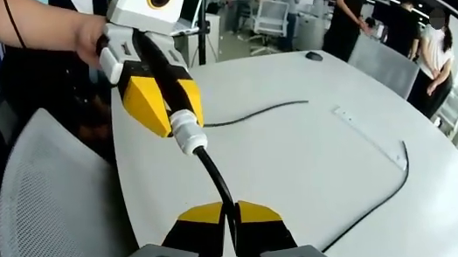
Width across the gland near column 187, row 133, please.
18 millimetres
